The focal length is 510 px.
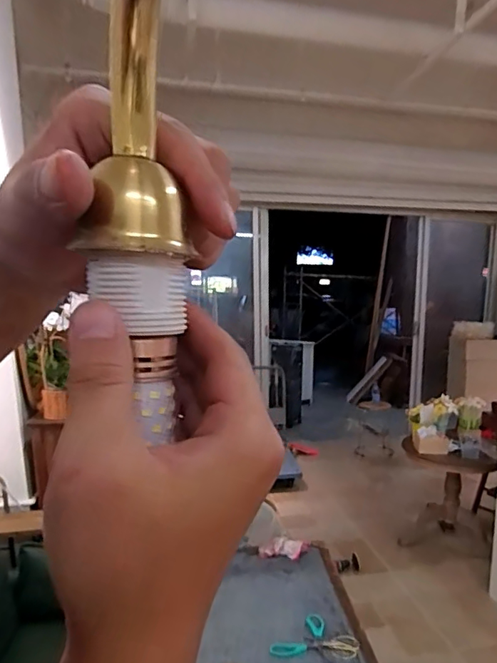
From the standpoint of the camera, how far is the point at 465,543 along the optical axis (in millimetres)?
2468

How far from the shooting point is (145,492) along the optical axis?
0.534ft

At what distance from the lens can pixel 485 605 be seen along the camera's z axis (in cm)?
196.0

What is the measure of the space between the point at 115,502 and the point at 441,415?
9.210ft

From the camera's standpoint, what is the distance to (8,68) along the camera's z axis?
7.080ft

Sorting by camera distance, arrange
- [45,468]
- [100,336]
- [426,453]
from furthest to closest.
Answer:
[426,453] > [45,468] > [100,336]

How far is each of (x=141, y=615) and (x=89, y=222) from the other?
139mm

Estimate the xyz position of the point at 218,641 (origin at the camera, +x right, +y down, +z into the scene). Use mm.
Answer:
(-79, 829, 1259)

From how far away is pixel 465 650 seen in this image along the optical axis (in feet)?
5.58

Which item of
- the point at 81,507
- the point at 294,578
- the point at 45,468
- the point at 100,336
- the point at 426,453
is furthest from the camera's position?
the point at 426,453

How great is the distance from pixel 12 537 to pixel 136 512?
6.330ft

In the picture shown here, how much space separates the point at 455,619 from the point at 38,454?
177.6 cm

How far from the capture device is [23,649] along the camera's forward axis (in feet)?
4.56

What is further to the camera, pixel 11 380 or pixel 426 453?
pixel 426 453

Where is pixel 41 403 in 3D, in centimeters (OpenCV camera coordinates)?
(-76.0, 29.0, 196.1)

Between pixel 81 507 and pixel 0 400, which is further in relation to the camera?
pixel 0 400

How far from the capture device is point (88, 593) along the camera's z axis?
0.16m

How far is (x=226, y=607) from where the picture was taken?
141.4cm

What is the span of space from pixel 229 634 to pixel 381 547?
5.276ft

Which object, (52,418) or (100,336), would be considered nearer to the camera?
(100,336)

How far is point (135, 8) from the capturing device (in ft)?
0.65

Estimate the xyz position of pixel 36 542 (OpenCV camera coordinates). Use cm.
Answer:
(-70.4, 72.5, 170.1)

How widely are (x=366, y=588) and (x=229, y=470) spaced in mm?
2466
